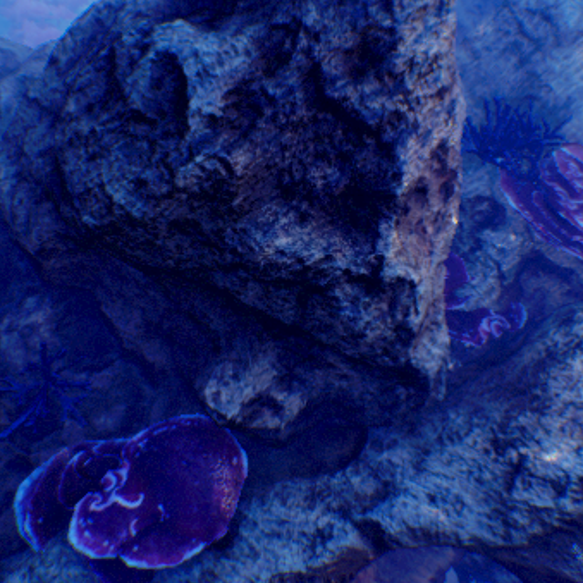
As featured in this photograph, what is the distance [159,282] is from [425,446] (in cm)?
212

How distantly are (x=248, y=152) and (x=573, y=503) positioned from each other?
279 cm

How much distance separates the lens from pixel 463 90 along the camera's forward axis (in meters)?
5.51

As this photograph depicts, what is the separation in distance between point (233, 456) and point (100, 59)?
8.52 feet

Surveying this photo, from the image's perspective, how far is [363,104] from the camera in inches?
111

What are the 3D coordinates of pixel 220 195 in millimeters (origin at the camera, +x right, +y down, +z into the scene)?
(-359, -505, 2803)

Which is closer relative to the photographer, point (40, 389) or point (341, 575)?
point (341, 575)

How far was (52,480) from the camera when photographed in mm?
3880

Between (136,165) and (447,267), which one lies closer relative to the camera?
(136,165)

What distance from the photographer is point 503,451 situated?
11.8 feet

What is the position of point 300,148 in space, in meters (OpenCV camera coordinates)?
(0.05, -0.78, 2.92)

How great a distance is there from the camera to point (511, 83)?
5.53 metres

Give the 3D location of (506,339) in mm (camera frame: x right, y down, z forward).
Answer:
(1882, 400, 4797)

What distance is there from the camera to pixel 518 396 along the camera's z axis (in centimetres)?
387

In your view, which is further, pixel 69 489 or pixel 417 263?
pixel 69 489

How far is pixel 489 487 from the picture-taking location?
3.52 meters

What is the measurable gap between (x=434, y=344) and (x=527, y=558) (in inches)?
59.0

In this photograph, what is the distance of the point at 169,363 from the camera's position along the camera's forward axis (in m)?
4.41

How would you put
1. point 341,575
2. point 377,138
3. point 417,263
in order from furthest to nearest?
point 341,575, point 417,263, point 377,138

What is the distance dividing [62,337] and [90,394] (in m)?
0.54

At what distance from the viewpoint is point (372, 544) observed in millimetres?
3618

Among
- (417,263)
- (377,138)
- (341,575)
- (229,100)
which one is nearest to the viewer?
(229,100)

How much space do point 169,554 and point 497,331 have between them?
10.3 feet
